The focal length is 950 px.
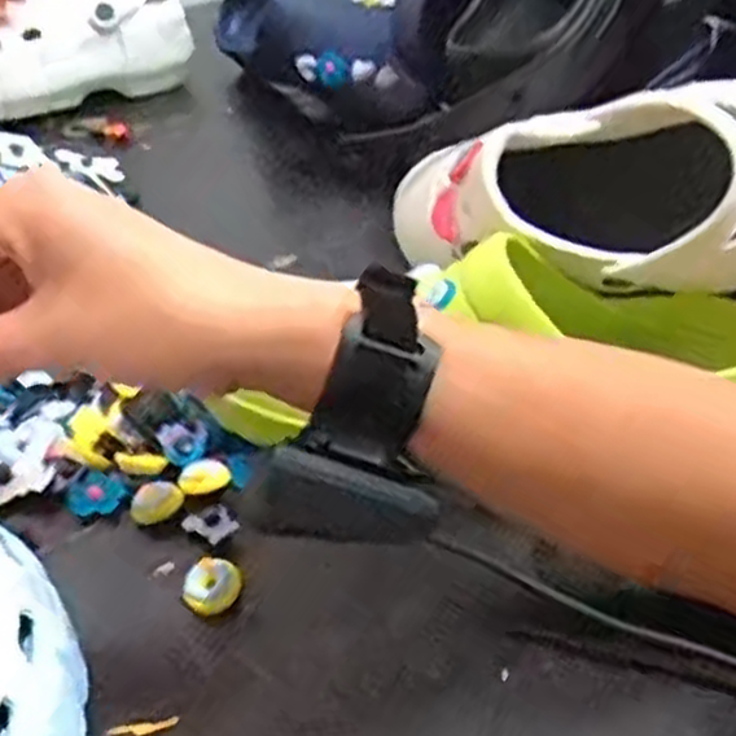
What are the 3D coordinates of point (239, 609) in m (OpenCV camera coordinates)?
(-0.054, 0.102, 0.400)

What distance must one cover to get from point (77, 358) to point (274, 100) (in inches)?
24.10

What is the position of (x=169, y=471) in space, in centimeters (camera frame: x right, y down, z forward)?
(-9.5, 5.0, 45.9)

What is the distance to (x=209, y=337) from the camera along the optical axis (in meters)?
0.33

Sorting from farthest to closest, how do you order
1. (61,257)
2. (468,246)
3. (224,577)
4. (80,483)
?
1. (468,246)
2. (80,483)
3. (224,577)
4. (61,257)

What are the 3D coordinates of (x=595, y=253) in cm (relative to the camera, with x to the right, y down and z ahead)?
(11.0, -5.5, 45.3)

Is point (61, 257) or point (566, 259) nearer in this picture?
point (61, 257)

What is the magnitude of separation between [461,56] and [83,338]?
32.8cm

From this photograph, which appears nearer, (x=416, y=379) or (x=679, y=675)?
(x=416, y=379)

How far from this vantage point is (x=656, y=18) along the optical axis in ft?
1.94

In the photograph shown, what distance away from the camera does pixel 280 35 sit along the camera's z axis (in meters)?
0.83

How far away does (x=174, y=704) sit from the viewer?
0.36 m

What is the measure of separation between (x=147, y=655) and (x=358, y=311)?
167 mm

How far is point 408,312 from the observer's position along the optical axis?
34.2 cm

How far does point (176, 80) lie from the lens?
0.93 metres

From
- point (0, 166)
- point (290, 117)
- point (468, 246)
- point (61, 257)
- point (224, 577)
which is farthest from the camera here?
point (290, 117)

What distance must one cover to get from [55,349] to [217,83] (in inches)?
25.39

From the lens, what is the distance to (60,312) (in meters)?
0.33

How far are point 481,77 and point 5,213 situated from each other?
13.56 inches

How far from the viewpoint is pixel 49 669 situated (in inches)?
12.55

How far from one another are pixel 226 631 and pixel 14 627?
99mm

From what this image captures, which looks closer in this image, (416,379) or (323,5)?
(416,379)

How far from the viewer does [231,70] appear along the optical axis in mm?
912
